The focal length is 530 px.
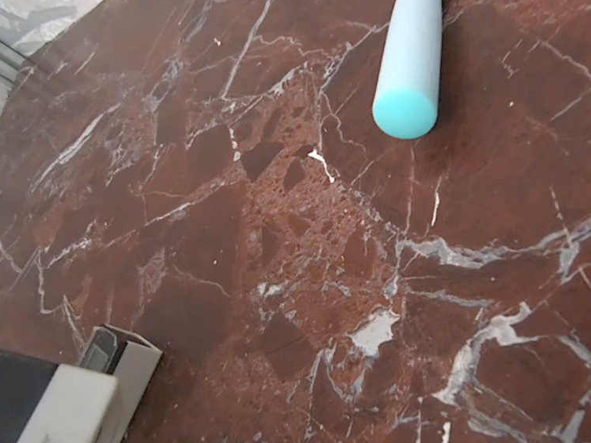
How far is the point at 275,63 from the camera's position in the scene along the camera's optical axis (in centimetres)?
32.7

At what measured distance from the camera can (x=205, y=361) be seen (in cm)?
26.1

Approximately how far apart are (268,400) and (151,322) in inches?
4.17

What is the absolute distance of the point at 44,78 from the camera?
618 mm

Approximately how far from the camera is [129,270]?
1.118 ft

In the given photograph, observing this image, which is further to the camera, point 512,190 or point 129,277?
point 129,277

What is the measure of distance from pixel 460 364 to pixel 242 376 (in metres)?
0.105

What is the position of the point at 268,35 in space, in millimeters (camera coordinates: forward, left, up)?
(346, 15, 109)

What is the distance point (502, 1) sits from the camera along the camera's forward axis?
0.226 metres

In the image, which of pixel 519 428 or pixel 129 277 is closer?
pixel 519 428

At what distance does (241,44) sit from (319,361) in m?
0.226

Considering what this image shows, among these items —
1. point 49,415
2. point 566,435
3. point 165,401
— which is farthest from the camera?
point 165,401

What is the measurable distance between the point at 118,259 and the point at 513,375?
267mm

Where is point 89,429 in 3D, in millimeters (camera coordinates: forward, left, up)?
(178, 65, -63)

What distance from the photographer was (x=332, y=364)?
8.28 inches

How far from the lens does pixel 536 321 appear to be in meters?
0.162

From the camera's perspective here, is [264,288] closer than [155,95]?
Yes

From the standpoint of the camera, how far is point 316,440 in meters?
0.200

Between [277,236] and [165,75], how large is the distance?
0.690 ft

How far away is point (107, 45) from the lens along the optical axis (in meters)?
0.529

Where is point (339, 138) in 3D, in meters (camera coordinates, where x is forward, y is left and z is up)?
(0.262, -0.023, 0.038)

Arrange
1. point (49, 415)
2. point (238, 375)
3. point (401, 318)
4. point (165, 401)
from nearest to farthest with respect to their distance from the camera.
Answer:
point (49, 415), point (401, 318), point (238, 375), point (165, 401)

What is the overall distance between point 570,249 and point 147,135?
0.311m
